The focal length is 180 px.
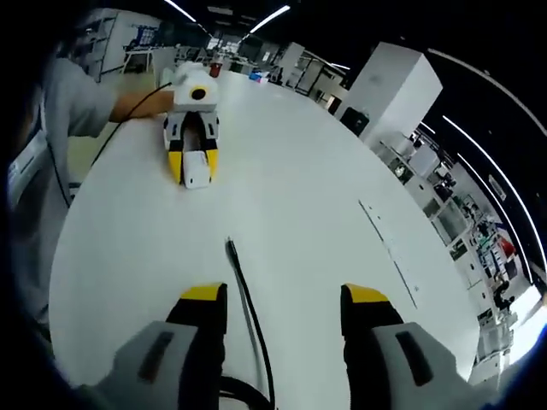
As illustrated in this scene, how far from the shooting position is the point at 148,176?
8.29 inches

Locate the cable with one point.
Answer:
[249, 299]

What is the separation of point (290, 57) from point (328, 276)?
674.8 cm

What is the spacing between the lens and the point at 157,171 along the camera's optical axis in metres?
0.226

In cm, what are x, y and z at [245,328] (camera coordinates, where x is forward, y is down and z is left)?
(14.6, 11.7, 3.7)

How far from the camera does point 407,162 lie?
6.687 feet

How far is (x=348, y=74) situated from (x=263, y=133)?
3.816 metres

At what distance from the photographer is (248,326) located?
0.149 meters

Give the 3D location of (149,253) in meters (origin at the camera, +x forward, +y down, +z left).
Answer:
(0.150, 0.047, 0.143)

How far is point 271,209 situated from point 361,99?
329.6 cm

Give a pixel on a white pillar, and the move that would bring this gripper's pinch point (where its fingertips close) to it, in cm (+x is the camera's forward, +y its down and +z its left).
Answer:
(389, 81), offset (188.1, -212.5, -170.2)

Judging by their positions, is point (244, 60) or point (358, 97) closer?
point (358, 97)

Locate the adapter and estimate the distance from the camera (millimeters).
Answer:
[196, 178], 229 millimeters

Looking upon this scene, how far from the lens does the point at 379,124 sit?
2.351 m

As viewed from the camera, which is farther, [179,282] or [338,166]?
[338,166]

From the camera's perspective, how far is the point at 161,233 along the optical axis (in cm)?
17.2

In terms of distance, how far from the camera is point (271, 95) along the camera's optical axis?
96.7cm

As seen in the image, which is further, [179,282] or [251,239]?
[251,239]

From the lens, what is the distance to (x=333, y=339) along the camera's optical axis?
169mm

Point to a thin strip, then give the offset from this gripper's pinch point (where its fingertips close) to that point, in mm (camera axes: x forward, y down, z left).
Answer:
(389, 247), offset (224, 31, -226)

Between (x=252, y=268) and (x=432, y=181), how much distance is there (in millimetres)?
3374
